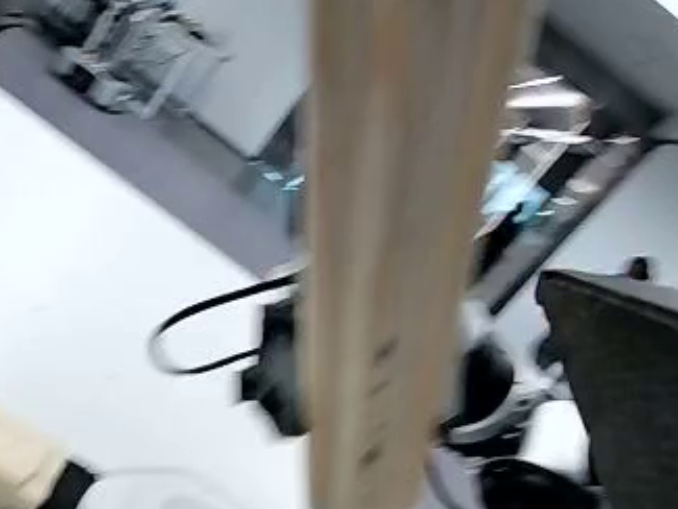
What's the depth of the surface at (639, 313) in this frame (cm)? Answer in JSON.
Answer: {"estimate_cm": 8.1}
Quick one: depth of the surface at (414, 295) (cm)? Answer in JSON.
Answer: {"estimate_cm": 14.8}
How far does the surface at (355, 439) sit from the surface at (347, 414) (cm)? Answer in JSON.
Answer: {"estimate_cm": 1.2}
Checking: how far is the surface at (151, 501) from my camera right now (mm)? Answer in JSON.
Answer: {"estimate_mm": 340}
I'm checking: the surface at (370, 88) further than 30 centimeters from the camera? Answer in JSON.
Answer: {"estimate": false}
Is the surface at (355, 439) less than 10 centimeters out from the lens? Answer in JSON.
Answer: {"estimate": false}
